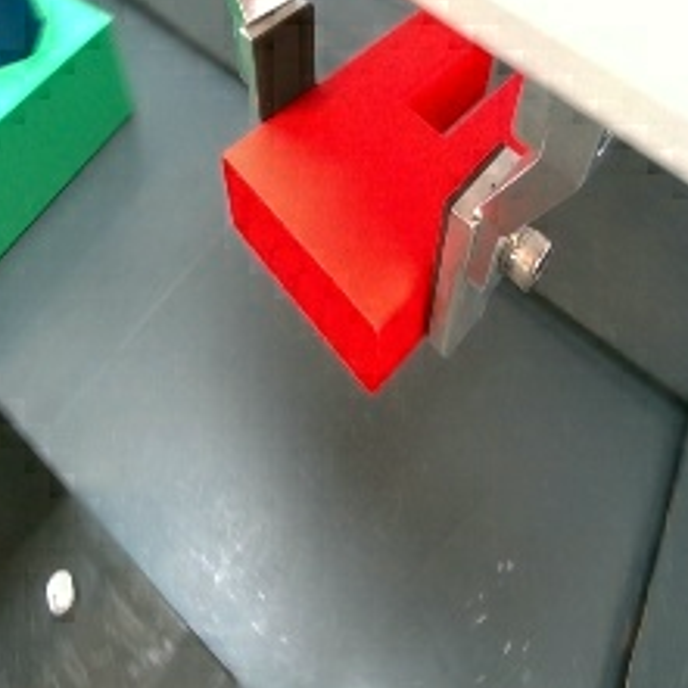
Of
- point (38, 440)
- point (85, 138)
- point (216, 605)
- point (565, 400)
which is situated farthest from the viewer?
point (85, 138)

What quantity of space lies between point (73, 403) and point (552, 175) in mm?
224

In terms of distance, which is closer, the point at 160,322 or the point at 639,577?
the point at 639,577

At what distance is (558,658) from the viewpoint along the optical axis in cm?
20.2

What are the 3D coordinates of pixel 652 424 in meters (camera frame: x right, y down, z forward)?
(0.158, 0.031, 0.249)

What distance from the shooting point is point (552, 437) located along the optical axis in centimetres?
24.2

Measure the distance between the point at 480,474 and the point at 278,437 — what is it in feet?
0.32

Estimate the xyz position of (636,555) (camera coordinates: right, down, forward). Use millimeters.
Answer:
(132, 72, 221)

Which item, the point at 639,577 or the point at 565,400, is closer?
the point at 639,577

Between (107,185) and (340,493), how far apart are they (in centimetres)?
19.9

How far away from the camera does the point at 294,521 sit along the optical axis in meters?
0.22

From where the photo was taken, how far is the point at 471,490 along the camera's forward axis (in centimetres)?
22.9

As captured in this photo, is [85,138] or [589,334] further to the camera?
[85,138]

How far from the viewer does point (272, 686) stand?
19.1cm

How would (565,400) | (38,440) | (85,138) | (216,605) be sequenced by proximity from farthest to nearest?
(85,138) → (565,400) → (38,440) → (216,605)

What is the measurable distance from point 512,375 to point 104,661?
20.7 centimetres

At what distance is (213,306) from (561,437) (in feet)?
0.61

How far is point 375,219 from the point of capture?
131mm

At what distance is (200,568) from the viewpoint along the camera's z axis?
0.677ft

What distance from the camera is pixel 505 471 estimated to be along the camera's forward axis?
0.23m

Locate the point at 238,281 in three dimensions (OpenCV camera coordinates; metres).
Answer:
(-0.058, -0.026, 0.267)

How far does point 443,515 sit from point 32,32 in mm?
288

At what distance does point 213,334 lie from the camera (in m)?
0.25
